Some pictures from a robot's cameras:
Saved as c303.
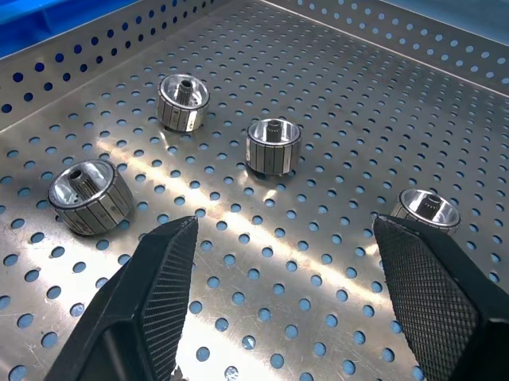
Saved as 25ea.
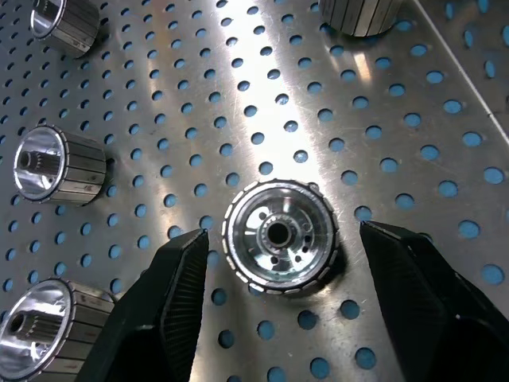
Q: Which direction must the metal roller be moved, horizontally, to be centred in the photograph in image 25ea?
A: Right.
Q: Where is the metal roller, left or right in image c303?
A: Left.
